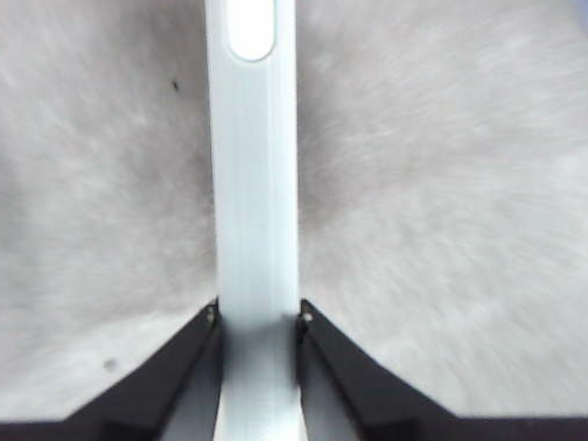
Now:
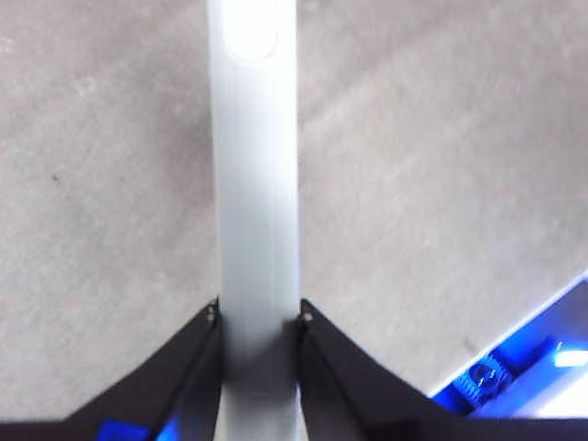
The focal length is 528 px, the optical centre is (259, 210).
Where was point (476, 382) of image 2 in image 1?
hidden
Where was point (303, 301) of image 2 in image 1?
on the gripper
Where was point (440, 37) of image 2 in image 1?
[485, 178]
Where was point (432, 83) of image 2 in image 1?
[453, 244]
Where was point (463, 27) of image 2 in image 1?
[521, 173]
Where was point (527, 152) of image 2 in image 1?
[547, 384]
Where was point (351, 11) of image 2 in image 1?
[375, 95]
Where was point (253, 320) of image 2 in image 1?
moved
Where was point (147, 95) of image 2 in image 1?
[31, 129]
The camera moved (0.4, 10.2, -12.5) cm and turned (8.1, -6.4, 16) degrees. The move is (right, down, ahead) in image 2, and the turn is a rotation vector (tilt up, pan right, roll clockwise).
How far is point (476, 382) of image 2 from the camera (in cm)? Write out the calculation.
Match in image 1: hidden, so can't triangulate
Estimated depth: about 86.4 cm
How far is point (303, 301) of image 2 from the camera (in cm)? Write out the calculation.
Match in image 1: it moves with the camera, so can't triangulate
Estimated depth: about 13.0 cm
